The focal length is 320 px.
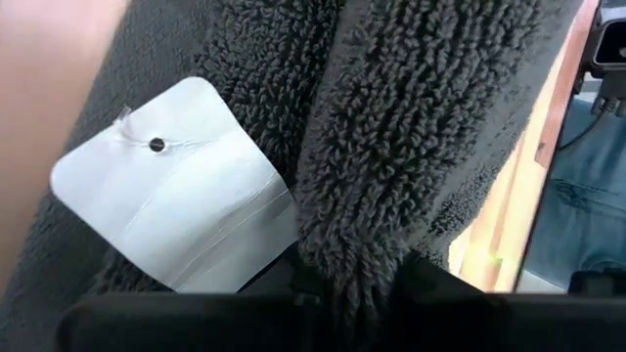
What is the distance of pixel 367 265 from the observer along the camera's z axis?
0.226 feet

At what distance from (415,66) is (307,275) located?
0.184 feet

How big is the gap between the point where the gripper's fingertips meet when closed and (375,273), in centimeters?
4.4

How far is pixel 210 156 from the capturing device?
96 millimetres

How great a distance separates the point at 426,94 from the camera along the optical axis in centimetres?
7.9

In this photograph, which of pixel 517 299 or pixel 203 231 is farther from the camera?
pixel 203 231

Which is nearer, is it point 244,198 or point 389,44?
point 389,44

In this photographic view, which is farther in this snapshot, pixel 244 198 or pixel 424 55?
pixel 244 198

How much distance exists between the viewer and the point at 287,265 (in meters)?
0.07

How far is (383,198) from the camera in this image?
78 mm

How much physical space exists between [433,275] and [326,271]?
0.074 feet

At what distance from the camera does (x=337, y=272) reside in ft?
0.23

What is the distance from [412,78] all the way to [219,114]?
0.06 m

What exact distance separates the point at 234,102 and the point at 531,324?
0.292ft

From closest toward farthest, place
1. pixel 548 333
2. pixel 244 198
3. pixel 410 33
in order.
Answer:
pixel 548 333 → pixel 410 33 → pixel 244 198

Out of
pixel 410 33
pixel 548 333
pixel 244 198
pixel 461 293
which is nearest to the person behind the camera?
pixel 548 333

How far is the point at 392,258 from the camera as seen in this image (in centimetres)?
7.1

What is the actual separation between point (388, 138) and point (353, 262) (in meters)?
0.03

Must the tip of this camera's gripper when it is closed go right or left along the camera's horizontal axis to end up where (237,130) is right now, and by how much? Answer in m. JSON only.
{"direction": "left", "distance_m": 0.034}

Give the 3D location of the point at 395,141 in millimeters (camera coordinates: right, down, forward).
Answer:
(20, -10, 79)

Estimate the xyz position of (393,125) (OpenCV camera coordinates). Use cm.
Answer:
(1.9, -1.3, 7.9)

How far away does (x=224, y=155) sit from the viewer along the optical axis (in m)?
0.10

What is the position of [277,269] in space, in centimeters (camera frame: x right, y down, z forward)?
(-0.8, 1.9, 6.7)

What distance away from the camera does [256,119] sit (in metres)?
0.10

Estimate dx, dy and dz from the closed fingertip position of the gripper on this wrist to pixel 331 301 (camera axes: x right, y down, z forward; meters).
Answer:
(-0.007, 0.006, -0.044)

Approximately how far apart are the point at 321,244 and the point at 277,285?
1.7cm
